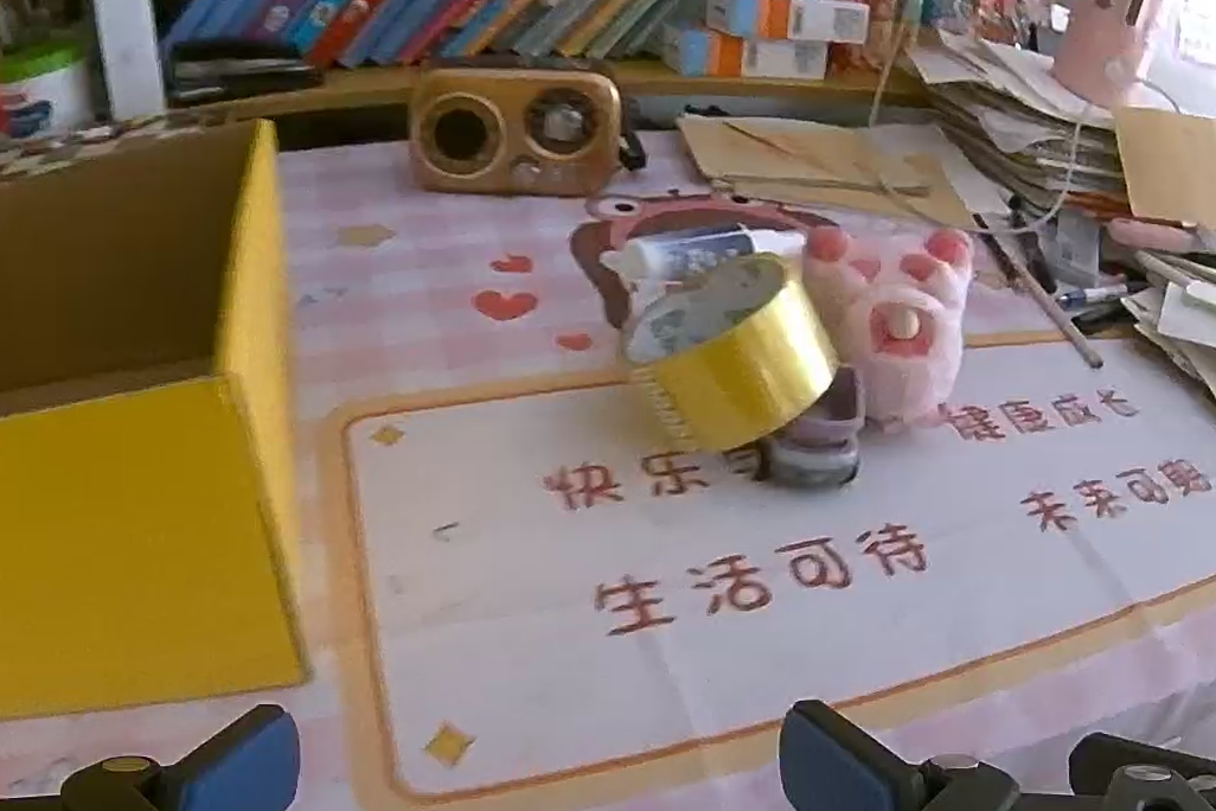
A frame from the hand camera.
Input: If the photo were rotated a quarter turn counterclockwise, would the pink plush pig end up nearer the top or bottom?
Output: Top.
Input: To grab the pink plush pig, should the gripper move toward the left or right side of the image?
Output: Right.
